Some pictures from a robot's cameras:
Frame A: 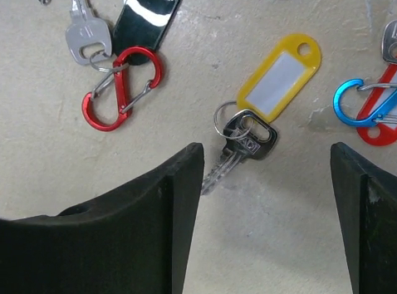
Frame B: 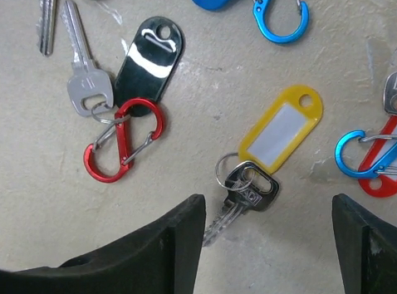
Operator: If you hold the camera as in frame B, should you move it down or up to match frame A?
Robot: down
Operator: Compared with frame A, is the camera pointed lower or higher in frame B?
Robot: higher
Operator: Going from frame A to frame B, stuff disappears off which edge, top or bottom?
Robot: bottom
